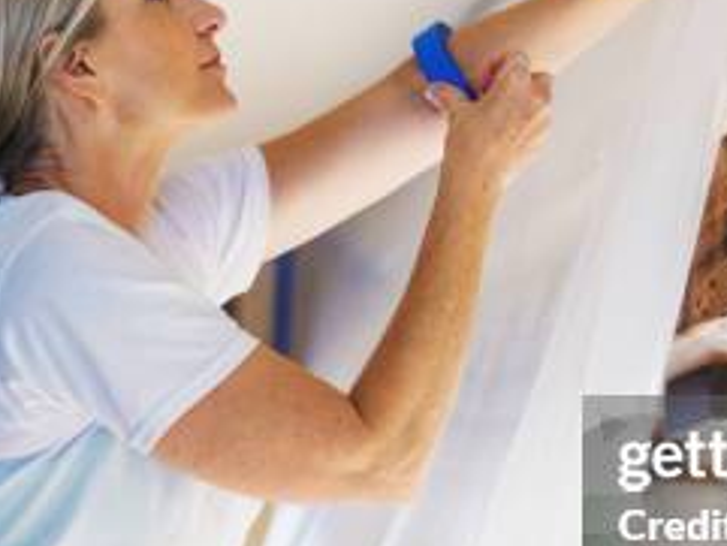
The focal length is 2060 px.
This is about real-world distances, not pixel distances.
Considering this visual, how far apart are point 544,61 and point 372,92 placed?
0.15m

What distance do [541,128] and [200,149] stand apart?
6.28 ft

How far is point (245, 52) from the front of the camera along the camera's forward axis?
2.90 metres

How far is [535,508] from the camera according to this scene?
1.65 meters

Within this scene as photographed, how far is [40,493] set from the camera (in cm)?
141

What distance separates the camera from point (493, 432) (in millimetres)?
1770

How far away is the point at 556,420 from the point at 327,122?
0.33 m

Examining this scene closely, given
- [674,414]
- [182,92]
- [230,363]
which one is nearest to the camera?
[230,363]

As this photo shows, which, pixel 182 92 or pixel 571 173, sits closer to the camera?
pixel 182 92

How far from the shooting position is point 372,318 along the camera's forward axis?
2834 mm

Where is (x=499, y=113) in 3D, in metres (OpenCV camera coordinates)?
(0.10, -0.11, 1.47)

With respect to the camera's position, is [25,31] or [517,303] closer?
[25,31]

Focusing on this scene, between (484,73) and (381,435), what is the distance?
441mm

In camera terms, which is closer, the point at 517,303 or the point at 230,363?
the point at 230,363

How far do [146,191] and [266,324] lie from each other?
231 cm

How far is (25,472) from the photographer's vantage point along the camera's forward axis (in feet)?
4.64

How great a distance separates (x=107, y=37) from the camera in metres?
1.54

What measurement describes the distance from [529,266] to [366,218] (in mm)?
1279

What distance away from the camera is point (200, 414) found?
1297 millimetres

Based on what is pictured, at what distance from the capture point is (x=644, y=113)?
170 cm

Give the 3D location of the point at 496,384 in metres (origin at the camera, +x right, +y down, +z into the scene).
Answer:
(0.12, 0.10, 1.80)

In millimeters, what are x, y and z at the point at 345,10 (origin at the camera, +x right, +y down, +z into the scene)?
(-24, -346, 2723)

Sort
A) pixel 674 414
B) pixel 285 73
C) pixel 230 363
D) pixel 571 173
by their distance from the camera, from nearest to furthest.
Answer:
pixel 230 363 → pixel 571 173 → pixel 674 414 → pixel 285 73
